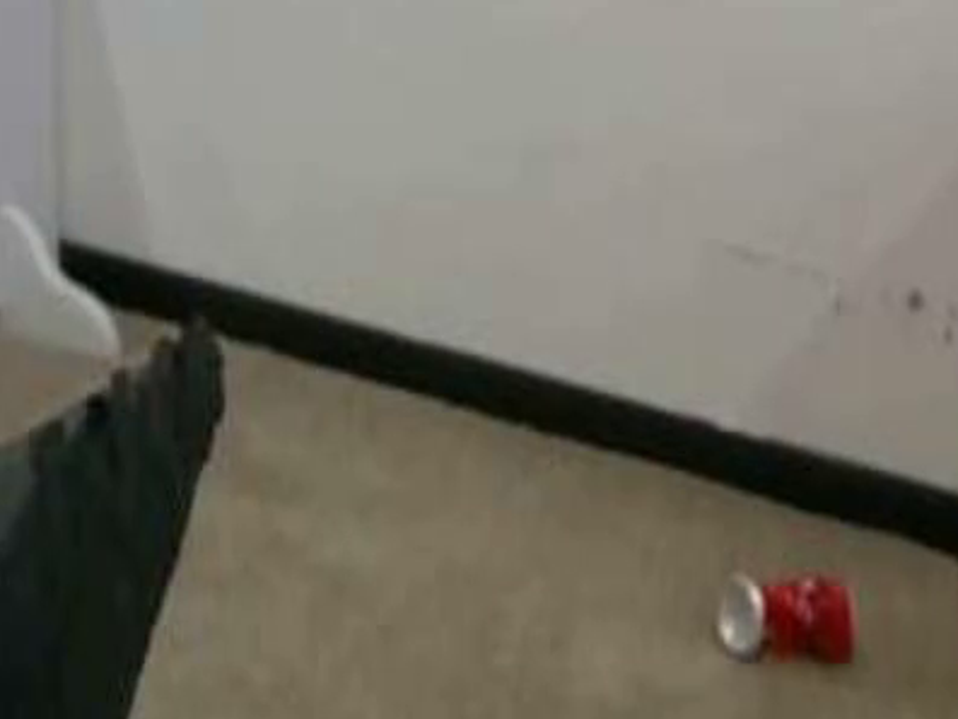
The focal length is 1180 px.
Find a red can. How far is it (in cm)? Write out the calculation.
Pixel: (790, 618)
Endpoints: (717, 618), (853, 618)
Size in the image = 853 - 717 = 136 px
True size ≈ 12.2 cm
Depth = focal length * true size / size in the image = 1180 * 12.2 / 136 = 105.9 cm
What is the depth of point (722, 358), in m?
1.264
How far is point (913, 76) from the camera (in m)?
1.157
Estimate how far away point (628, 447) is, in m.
1.299
